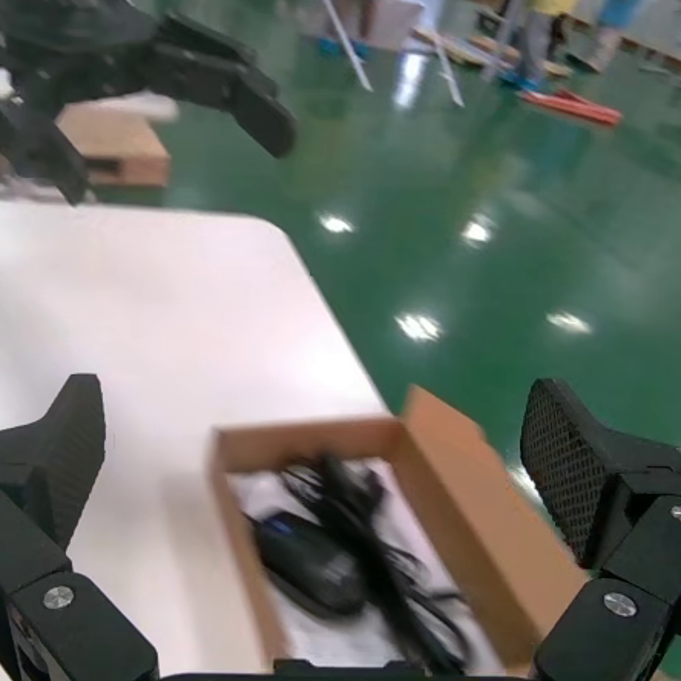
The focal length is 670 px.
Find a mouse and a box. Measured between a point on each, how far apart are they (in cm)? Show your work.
Mouse: pixel (307, 560), depth ≈ 48.3 cm
Box: pixel (473, 488), depth ≈ 54.0 cm
Difference across the image ≈ 14.2 cm
Depth difference = 54.0 − 48.3 = 5.7 cm
Distance = √(difference across the image² + depth difference²) = √(14.2² + 5.7²) = 15.3 cm
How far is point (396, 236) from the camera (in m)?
2.691
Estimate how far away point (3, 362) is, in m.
0.631
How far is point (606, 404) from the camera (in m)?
2.065
